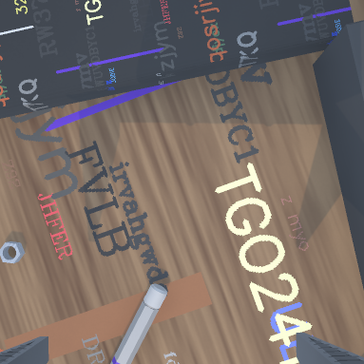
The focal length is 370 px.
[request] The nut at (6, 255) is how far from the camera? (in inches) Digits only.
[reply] 7.1
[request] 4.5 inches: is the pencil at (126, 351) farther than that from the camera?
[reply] Yes.
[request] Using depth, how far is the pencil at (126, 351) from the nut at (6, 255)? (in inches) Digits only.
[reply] 3.0
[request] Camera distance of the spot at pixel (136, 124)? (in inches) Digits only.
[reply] 7.2
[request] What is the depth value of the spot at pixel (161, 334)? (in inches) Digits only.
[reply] 7.0
